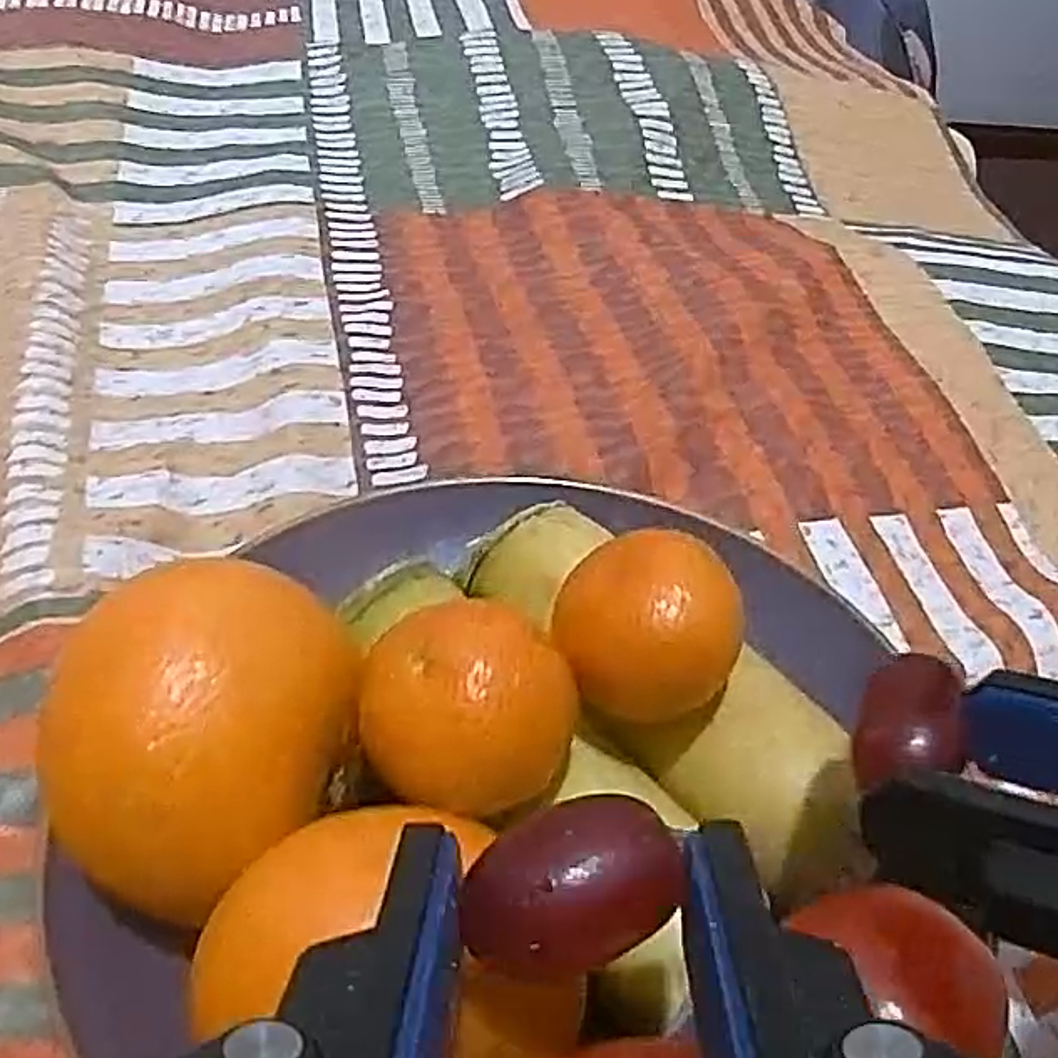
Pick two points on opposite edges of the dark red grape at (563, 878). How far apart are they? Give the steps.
Actual size ≈ 1.9 cm
Edge pixels: (526, 822), (616, 957)
Apparent size = √((616 − 526)² + (957 − 822)²) = 162 px
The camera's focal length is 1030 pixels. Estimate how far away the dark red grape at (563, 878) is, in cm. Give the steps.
Depth = focal length × actual size / apparent size = 1030 × 1.9 / 162 = 12.1 cm
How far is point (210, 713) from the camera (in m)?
0.15
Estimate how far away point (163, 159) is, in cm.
35.3
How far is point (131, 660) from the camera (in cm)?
15.6
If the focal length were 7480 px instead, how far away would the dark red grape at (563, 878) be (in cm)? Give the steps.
Depth = focal length × actual size / apparent size = 7480 × 1.9 / 162 = 87.7 cm
